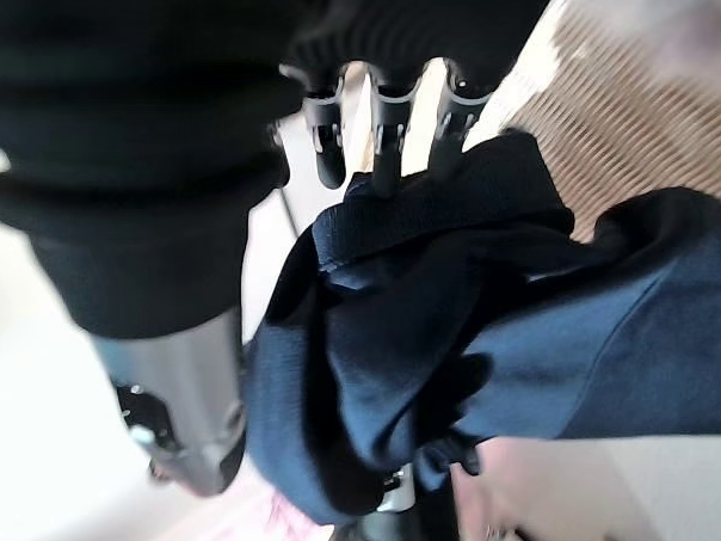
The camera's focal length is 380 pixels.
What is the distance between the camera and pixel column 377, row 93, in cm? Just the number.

12.1

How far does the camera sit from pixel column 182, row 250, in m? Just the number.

0.059

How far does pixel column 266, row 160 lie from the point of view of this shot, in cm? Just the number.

6.2

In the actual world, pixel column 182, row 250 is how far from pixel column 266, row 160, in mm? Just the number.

20

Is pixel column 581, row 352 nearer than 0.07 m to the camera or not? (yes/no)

no

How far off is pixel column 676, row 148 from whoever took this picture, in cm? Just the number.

29.7

